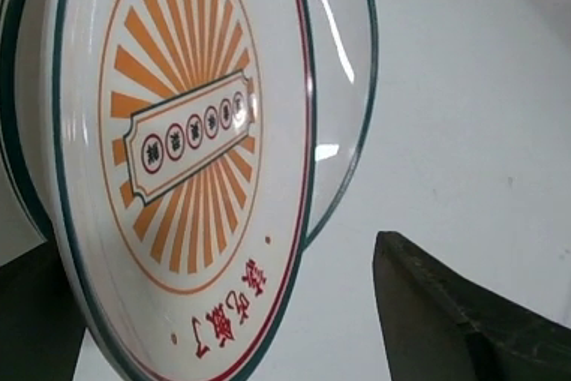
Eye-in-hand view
Input: Determine if the end effector, advanced 8 cm along its pointing direction, would still be short of the plate at (180, 66).
Output: No.
Input: Which way to the plate at (180, 66) from the tool tip, left or right?
Output: Left.
